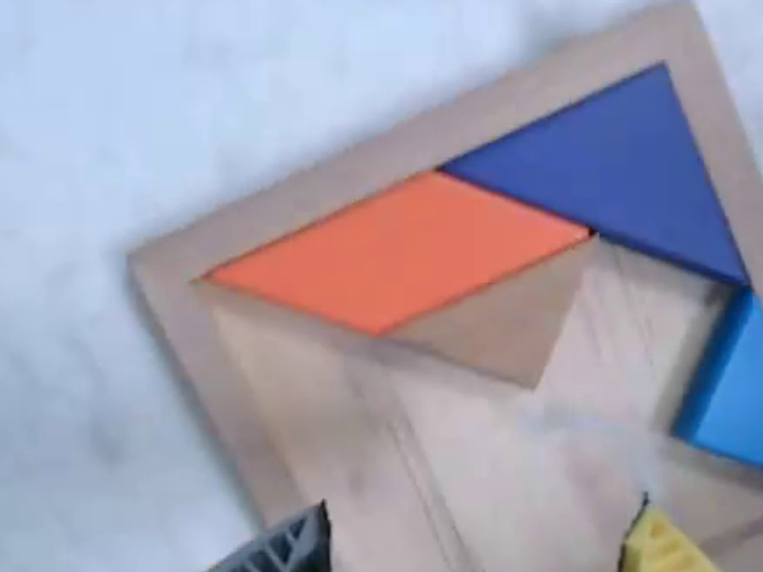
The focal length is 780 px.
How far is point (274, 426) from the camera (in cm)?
16.5
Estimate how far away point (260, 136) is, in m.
0.162
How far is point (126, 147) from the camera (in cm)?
16.2
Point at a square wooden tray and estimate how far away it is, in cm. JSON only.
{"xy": [176, 309], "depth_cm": 15.6}
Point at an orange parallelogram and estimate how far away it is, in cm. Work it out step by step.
Location: (403, 248)
Edge pixels: (373, 198), (427, 313)
Size in pixels = sqrt((427 - 373)**2 + (313 - 198)**2) = 127 px
True size ~ 2.4 cm
Distance from the camera = focal length * true size / size in pixels = 780 * 2.4 / 127 = 14.7 cm
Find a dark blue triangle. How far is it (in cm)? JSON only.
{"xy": [612, 170], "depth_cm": 15.1}
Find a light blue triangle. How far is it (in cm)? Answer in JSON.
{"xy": [751, 403], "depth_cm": 16.0}
